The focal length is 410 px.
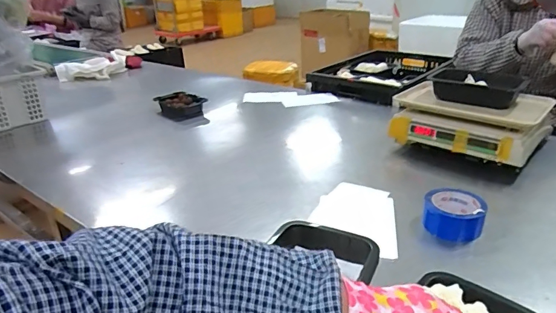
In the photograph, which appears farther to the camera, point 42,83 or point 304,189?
point 42,83

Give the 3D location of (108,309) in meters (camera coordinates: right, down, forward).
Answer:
(-0.117, 0.106, 0.285)

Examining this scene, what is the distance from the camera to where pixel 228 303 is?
1.143ft

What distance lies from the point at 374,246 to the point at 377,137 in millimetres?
636

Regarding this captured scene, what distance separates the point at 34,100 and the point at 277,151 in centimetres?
83.0

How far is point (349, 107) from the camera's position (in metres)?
1.399

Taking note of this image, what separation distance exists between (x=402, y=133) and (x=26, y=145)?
1.107 meters

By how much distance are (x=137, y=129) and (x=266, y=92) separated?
500mm

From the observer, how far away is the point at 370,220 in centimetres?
84.0

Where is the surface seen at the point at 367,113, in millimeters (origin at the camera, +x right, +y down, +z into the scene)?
(295, -143, 1359)

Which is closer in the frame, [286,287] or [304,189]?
[286,287]

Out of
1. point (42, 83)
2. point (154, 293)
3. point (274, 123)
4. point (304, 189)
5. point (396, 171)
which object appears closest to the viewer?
point (154, 293)

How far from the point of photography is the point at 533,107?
977 millimetres

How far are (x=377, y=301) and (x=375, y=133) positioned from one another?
0.860 meters

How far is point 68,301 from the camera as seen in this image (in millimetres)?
276

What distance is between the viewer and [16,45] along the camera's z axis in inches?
48.89

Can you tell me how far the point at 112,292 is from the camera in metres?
0.289

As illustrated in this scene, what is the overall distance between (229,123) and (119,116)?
370mm

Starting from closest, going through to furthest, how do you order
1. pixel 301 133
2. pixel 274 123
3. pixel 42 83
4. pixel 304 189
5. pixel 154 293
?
1. pixel 154 293
2. pixel 304 189
3. pixel 301 133
4. pixel 274 123
5. pixel 42 83

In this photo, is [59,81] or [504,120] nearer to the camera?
[504,120]

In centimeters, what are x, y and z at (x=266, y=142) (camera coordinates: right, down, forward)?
(-3.4, -3.9, 117.9)

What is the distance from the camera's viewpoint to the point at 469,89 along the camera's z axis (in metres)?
1.005

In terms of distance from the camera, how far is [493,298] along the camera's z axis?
0.524m
